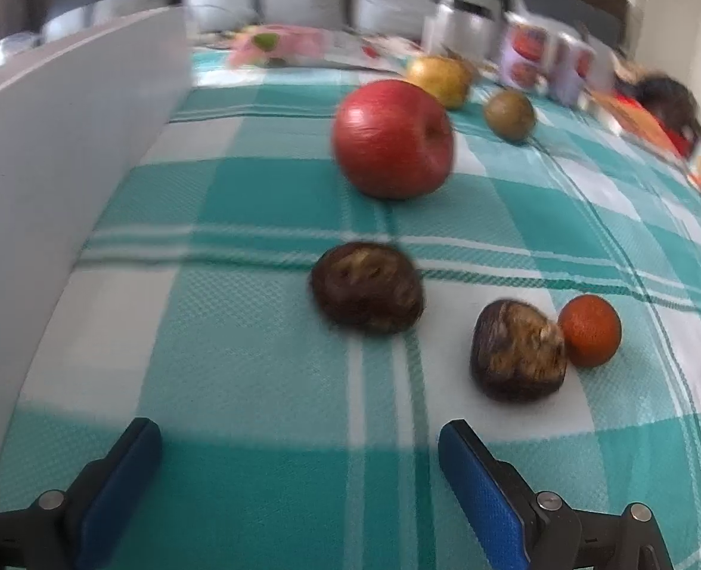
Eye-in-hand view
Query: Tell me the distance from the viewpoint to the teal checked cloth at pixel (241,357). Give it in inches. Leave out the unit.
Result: 5.0
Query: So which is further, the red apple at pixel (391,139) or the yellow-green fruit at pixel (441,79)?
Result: yellow-green fruit
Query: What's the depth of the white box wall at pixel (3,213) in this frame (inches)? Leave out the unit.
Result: 3.6
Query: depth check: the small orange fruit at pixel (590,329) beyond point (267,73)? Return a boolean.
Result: false
